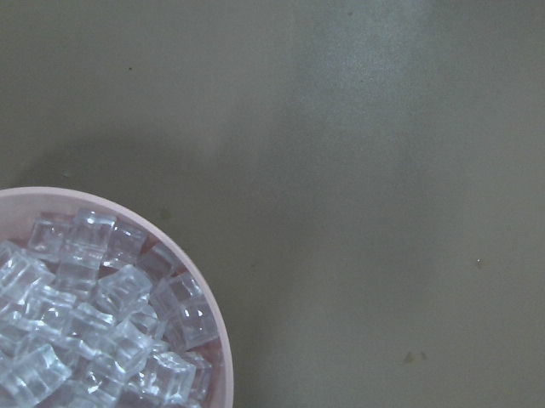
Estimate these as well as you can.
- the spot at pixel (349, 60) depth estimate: 303 mm.
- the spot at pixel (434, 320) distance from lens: 291 mm.
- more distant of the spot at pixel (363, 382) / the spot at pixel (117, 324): The spot at pixel (363, 382).
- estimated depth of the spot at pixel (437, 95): 301 mm.
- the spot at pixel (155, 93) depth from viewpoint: 302 mm.
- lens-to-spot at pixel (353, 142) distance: 299 mm.
